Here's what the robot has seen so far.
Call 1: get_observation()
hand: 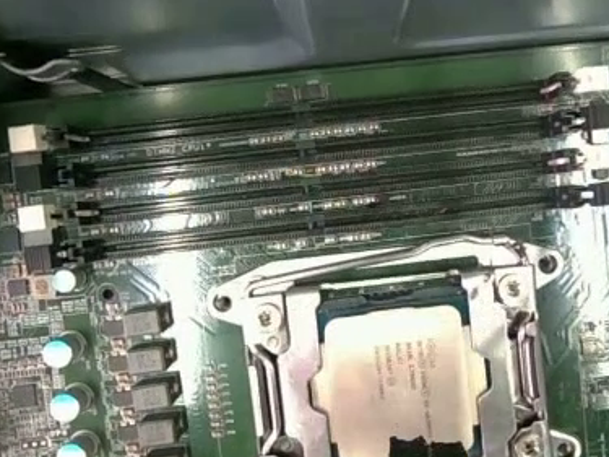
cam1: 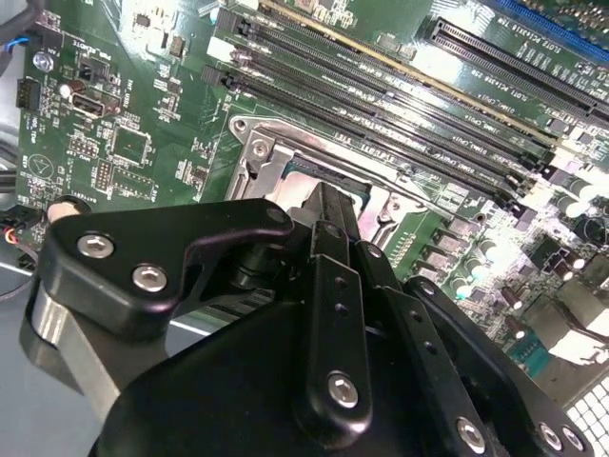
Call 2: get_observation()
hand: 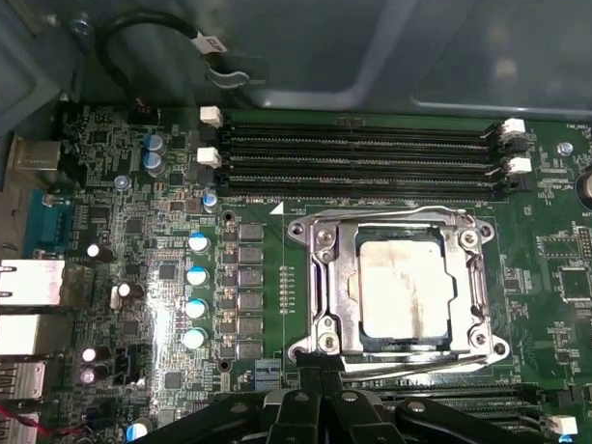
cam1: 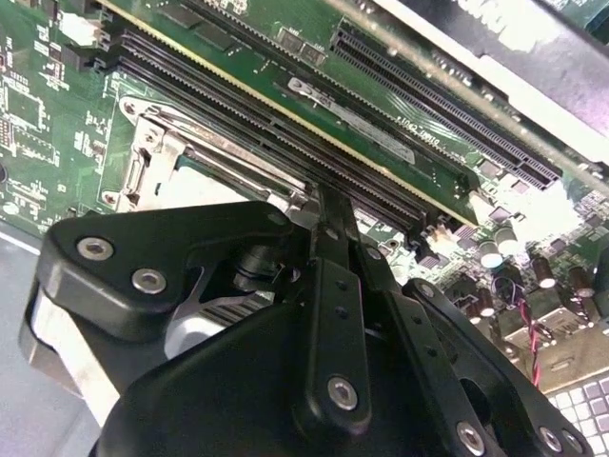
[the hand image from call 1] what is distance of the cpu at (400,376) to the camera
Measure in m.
0.179 meters
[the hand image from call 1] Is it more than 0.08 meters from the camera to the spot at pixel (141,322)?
Yes
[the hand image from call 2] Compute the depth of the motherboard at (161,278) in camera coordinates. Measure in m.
0.172 meters
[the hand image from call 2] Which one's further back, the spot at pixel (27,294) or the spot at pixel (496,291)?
The spot at pixel (496,291)
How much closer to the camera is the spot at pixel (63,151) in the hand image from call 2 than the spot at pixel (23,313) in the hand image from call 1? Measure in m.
0.034 meters
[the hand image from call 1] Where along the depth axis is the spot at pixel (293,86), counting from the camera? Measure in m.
0.185 meters
